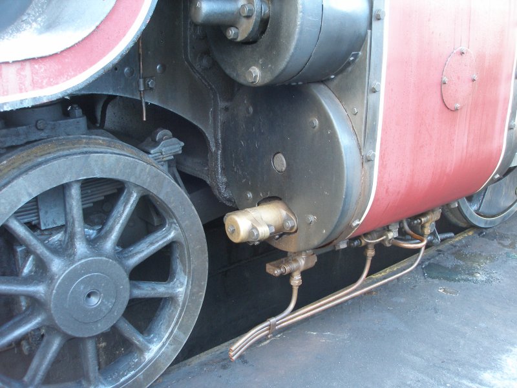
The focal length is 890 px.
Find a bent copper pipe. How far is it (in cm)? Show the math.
Location: (324, 301)
Edge pixels: (229, 352), (424, 249)
Size in the image = sqrt((424 - 229)^2 + (352 - 249)^2) = 221 px
Physical size ≈ 83.2 cm
Depth = focal length * physical size / size in the image = 890 * 83.2 / 221 = 335.1 cm
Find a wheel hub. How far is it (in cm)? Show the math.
Location: (90, 297)
Edge pixels: (59, 327), (119, 265)
Size in the image = sqrt((119 - 59)^2 + (327 - 265)^2) = 86 px
Physical size ≈ 26.8 cm
Depth = focal length * physical size / size in the image = 890 * 26.8 / 86 = 277.3 cm
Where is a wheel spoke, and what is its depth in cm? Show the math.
Location: (118, 217)
Edge pixels: (103, 246), (135, 187)
Size in the image = sqrt((135 - 103)^2 + (246 - 187)^2) = 67 px
Physical size ≈ 21.3 cm
Depth = focal length * physical size / size in the image = 890 * 21.3 / 67 = 282.9 cm
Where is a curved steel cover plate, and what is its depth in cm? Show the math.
Location: (459, 78)
Edge pixels: (453, 110), (464, 47)
Size in the image = sqrt((464 - 453)^2 + (110 - 47)^2) = 64 px
Physical size ≈ 23.3 cm
Depth = focal length * physical size / size in the image = 890 * 23.3 / 64 = 324.0 cm
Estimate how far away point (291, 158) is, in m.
3.12
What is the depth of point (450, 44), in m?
3.19
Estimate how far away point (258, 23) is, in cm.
279.6
